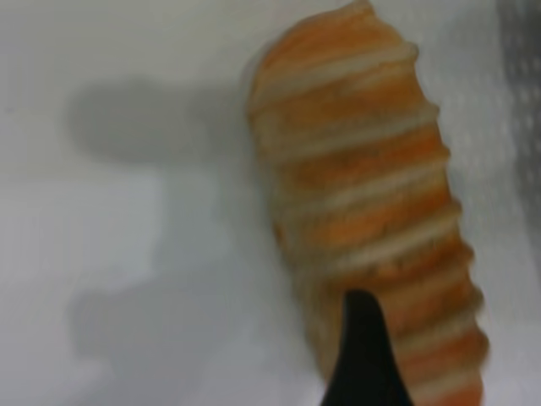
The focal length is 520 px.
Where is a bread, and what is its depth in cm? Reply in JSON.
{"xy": [353, 156], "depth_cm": 16.1}
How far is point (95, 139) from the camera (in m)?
0.192
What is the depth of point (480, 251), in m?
0.219
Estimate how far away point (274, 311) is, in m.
0.206
